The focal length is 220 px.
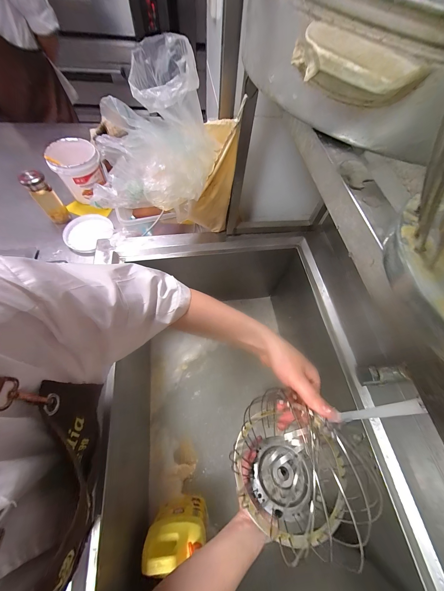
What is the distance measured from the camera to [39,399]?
20.8 centimetres

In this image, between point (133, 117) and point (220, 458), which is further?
point (220, 458)

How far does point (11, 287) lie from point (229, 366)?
0.774m

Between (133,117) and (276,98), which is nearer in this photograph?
(276,98)

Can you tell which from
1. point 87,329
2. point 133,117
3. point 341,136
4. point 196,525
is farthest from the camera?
point 196,525

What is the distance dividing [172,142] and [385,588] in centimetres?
100.5

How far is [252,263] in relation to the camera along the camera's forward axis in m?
0.783

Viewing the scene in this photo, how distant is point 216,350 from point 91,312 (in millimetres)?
682

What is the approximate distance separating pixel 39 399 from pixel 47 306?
0.292ft

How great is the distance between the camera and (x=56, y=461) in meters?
0.230

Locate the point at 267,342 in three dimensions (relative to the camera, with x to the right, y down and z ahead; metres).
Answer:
(0.069, 0.072, 0.326)

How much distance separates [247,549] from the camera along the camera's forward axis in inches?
13.94

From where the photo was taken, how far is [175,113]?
1.283 feet

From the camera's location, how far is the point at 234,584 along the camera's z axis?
324 mm

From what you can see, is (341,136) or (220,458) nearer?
(341,136)

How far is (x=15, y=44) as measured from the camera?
1498mm

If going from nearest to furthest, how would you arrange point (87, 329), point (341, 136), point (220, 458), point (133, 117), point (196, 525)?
point (341, 136), point (87, 329), point (133, 117), point (196, 525), point (220, 458)

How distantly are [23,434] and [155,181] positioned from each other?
0.415 meters

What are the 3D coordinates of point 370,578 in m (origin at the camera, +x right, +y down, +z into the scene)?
(0.335, 0.637, 0.484)

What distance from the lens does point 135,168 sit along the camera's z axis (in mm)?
415

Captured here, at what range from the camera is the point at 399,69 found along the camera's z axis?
118 millimetres

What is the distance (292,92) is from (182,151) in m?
0.260

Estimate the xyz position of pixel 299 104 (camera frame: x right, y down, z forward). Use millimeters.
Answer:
(65, -160, 181)
